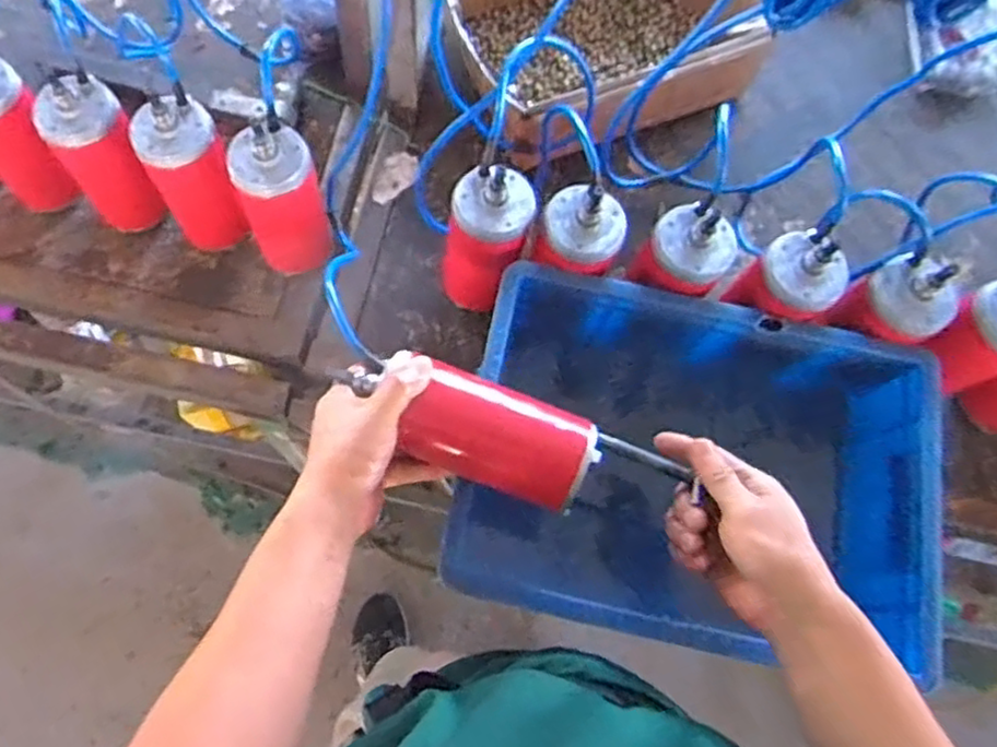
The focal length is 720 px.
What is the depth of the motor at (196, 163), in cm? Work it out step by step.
Opposite edges: (153, 97), (229, 249)
True size: about 17.6 cm
Size in pixels = sqrt((229 - 153)^2 + (249 - 97)^2) = 170 px
Distance = focal length * true size / size in pixels = 720 * 17.6 / 170 = 74.5 cm
